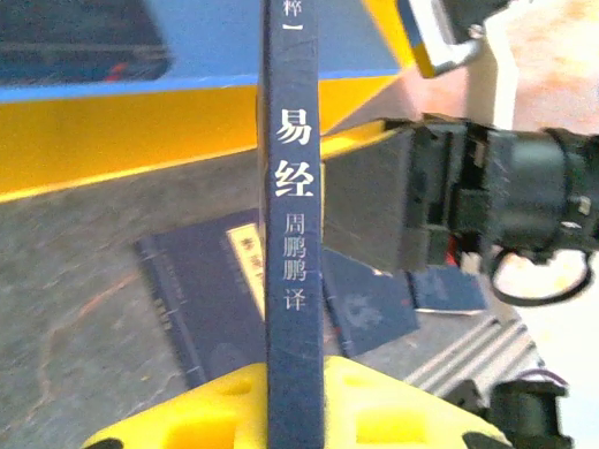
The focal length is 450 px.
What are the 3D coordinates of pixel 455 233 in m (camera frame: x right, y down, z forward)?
(0.065, 0.004, 0.189)

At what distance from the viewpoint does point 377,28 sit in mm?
488

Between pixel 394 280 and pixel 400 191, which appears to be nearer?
pixel 400 191

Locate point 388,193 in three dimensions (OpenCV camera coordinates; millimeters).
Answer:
(36, -12, 180)

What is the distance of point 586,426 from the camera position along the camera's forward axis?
0.385m

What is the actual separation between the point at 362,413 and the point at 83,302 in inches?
12.59

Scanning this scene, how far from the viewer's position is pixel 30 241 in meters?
0.331

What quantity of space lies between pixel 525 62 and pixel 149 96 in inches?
21.92

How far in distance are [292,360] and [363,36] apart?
0.458 meters

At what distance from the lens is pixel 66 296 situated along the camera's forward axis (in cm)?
33.2

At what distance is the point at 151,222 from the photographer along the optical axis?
39.6cm

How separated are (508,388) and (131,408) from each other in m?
0.344

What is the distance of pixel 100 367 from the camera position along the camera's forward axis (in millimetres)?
329

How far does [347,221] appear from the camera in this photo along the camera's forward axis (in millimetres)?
186

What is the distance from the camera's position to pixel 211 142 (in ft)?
1.513

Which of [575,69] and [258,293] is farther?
[575,69]

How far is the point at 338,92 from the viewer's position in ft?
1.807

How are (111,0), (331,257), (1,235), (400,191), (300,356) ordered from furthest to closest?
(331,257) > (1,235) > (111,0) > (400,191) > (300,356)

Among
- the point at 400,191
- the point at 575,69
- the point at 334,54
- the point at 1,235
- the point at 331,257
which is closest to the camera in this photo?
the point at 400,191

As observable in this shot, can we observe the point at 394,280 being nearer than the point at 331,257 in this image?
No

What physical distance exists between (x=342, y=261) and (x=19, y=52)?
376 mm

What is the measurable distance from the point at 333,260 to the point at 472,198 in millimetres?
336

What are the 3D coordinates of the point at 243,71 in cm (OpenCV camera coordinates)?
(-4.0, -11.0, 32.4)
